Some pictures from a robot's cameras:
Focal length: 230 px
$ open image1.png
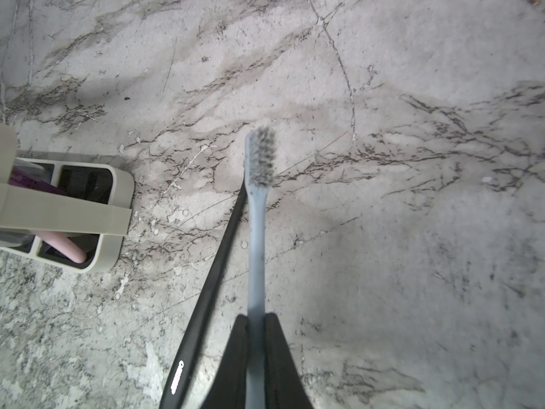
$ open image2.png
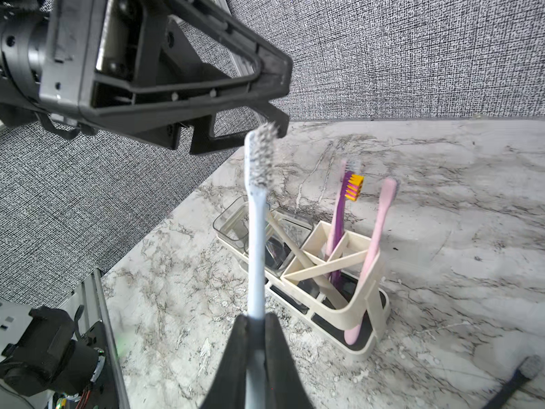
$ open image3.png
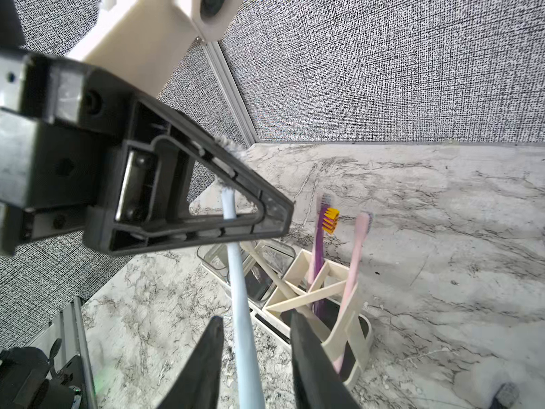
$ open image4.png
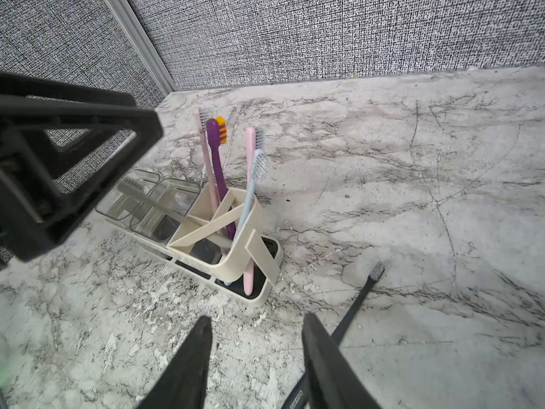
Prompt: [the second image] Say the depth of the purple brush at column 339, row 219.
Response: 232 mm

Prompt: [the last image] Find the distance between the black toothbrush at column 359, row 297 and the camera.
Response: 260 mm

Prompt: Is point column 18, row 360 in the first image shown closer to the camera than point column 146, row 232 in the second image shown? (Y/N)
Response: Y

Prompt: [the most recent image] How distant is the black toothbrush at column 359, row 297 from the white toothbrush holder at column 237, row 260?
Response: 146 mm

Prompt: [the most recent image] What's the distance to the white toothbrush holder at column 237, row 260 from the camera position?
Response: 206 mm

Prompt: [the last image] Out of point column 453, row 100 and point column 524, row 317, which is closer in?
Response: Point column 524, row 317

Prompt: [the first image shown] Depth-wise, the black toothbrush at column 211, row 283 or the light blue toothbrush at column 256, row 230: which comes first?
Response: The light blue toothbrush

